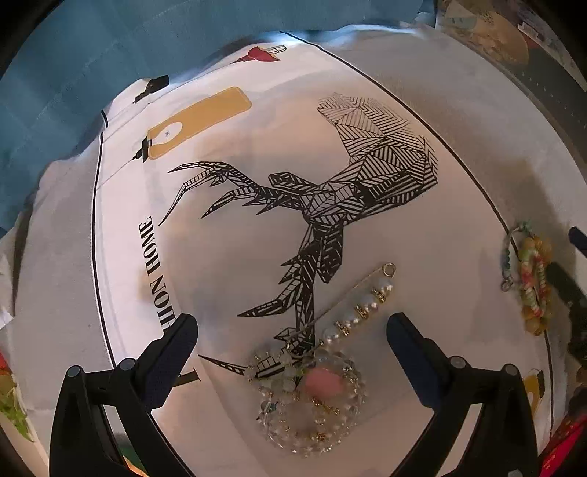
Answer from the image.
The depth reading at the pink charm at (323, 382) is 105 mm.
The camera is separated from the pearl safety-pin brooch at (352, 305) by 116 mm.
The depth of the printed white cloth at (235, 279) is 128 mm.
